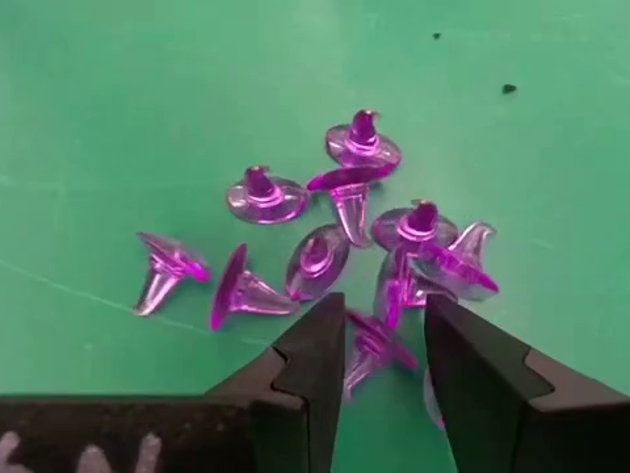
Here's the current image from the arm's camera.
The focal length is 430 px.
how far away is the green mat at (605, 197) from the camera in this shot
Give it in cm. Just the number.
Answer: 12.6
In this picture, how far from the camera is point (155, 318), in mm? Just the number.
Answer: 123
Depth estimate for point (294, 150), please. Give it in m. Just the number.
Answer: 0.137
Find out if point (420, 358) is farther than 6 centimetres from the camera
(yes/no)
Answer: Yes.
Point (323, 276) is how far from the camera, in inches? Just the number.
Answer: 4.8
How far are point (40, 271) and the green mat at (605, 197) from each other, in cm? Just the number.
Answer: 17.2
